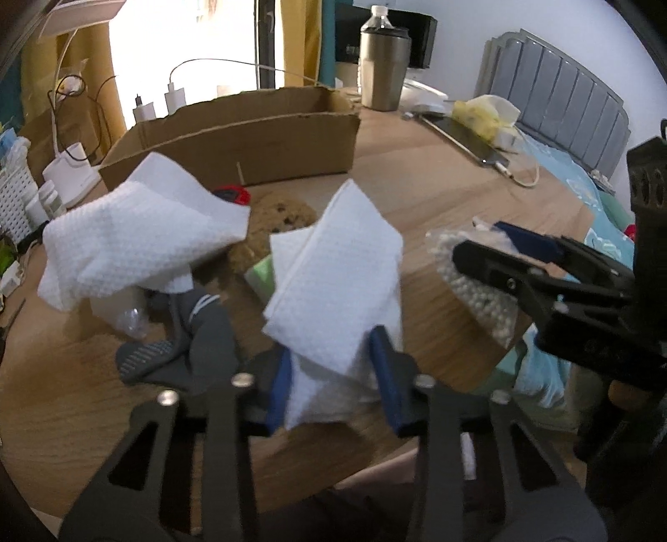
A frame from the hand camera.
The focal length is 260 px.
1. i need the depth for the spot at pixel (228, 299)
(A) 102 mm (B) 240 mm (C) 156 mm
C
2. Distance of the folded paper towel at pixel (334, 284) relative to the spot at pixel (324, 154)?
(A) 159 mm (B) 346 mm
A
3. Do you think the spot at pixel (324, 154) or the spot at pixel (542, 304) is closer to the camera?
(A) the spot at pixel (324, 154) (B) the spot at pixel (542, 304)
B
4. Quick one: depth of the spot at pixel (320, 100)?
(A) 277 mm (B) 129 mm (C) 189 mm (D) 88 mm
A
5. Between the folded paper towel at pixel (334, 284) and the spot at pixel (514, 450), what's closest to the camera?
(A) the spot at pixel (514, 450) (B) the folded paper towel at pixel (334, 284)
A
